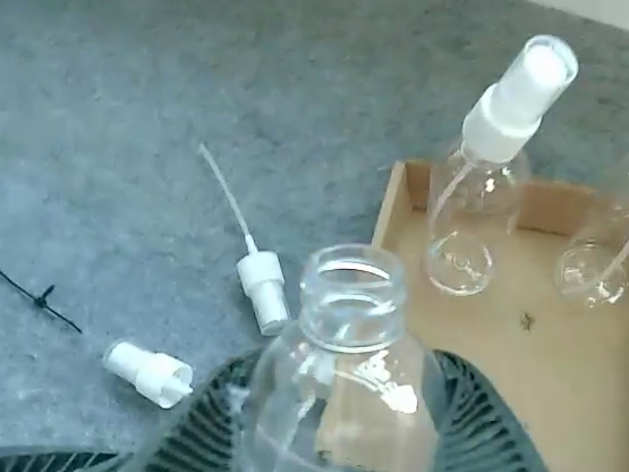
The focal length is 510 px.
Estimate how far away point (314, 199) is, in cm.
31.3
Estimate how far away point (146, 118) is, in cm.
35.0
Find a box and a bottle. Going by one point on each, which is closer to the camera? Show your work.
Box: pixel (608, 385), depth: about 25.1 cm
Bottle: pixel (477, 185), depth: about 20.5 cm
Depths: 20.5 < 25.1
Closer to the camera: bottle
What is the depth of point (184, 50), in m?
0.378
